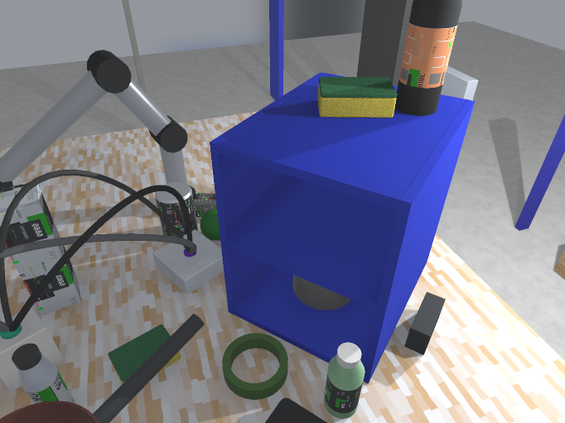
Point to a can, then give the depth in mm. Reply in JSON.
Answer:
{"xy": [175, 209], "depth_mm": 818}

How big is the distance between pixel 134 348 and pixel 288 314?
25.3cm

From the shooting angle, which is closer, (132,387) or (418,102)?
(132,387)

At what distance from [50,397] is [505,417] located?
2.030 feet

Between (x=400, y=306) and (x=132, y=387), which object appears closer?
(x=132, y=387)

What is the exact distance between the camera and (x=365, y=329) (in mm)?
686

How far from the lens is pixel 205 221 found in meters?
0.84

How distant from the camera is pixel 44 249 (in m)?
0.65

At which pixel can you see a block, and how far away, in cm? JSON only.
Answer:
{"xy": [424, 323], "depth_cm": 65.3}

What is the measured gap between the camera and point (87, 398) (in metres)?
0.60

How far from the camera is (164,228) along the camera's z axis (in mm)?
858

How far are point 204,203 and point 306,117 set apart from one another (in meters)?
0.41

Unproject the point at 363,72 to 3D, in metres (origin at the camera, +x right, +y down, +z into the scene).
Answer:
(0.515, -0.889, 2.709)

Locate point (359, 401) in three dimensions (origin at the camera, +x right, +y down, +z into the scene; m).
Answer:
(0.111, 0.273, 0.599)

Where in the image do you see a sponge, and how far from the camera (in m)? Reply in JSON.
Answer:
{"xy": [356, 97], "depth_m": 0.574}

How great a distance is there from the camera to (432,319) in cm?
66.0

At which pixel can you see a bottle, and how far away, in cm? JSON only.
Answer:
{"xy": [344, 382], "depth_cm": 52.8}

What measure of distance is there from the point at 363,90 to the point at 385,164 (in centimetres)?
14.4

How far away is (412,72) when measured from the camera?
0.57m

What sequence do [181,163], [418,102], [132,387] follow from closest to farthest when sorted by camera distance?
[132,387], [418,102], [181,163]

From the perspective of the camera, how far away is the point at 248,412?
0.58m
